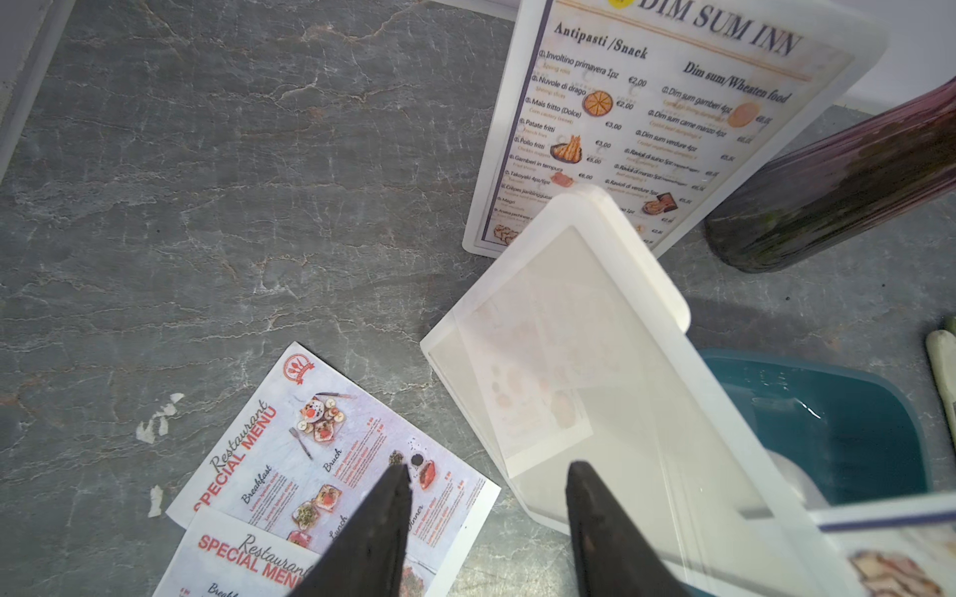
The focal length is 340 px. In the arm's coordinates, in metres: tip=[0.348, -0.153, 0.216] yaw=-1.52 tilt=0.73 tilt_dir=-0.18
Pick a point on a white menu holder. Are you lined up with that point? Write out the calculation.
White menu holder: pixel (565, 361)
Where the gripper would land, going straight down: (436, 416)
Offset right in the image ≈ 0.046 m
Offset up in the image ≈ 0.035 m
Image right, in the arm's axes = (cos(yaw), sin(yaw)) = (cos(-1.52), sin(-1.52)) = (0.051, -0.999)
Image up, in the arm's axes = (-sin(yaw), cos(yaw)) = (0.999, 0.051)
Move = offset right × image right + offset up × image up = 0.046 × (0.051, -0.999) + 0.035 × (0.999, 0.051) = (0.037, -0.044) m
Goal = tip + move = (0.348, -0.153) + (0.037, -0.044) = (0.385, -0.197) m
Length of the move = √(0.037² + (-0.044)²) = 0.057 m
Lined up (within 0.02 m)? 0.057 ≥ 0.02, so no
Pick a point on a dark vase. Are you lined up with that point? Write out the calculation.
Dark vase: pixel (874, 170)
Where the gripper would land, going straight down: (436, 416)
Offset right in the image ≈ 0.307 m
Offset up in the image ≈ 0.166 m
Image right, in the arm's axes = (cos(yaw), sin(yaw)) = (cos(-1.52), sin(-1.52)) = (0.051, -0.999)
Image up, in the arm's axes = (-sin(yaw), cos(yaw)) = (0.999, 0.051)
Move = offset right × image right + offset up × image up = 0.307 × (0.051, -0.999) + 0.166 × (0.999, 0.051) = (0.181, -0.298) m
Goal = tip + move = (0.348, -0.153) + (0.181, -0.298) = (0.529, -0.451) m
Length of the move = √(0.181² + (-0.298)²) = 0.349 m
Lined up (within 0.02 m)? 0.349 ≥ 0.02, so no
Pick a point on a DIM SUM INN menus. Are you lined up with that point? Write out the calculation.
DIM SUM INN menus: pixel (652, 96)
Where the gripper would land, going straight down: (436, 416)
Offset right in the image ≈ 0.102 m
Offset up in the image ≈ 0.168 m
Image right, in the arm's axes = (cos(yaw), sin(yaw)) = (cos(-1.52), sin(-1.52)) = (0.051, -0.999)
Image up, in the arm's axes = (-sin(yaw), cos(yaw)) = (0.999, 0.051)
Move = offset right × image right + offset up × image up = 0.102 × (0.051, -0.999) + 0.168 × (0.999, 0.051) = (0.173, -0.093) m
Goal = tip + move = (0.348, -0.153) + (0.173, -0.093) = (0.521, -0.246) m
Length of the move = √(0.173² + (-0.093)²) = 0.196 m
Lined up (within 0.02 m)? 0.196 ≥ 0.02, so no
